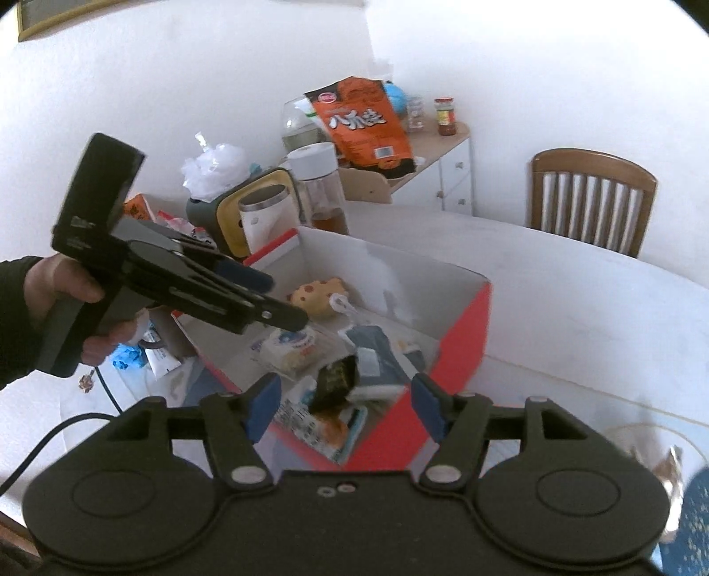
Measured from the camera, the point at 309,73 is 0.815 m away.
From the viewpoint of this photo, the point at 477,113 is 0.945 m away.
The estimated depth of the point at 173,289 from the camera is 0.161 m.
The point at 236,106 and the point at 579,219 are 1.084 m apart.
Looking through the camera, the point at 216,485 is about 0.052 m away.
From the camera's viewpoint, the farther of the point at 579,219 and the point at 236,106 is the point at 579,219.
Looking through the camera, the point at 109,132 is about 0.468 m away.
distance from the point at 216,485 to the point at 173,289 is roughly 0.136 m
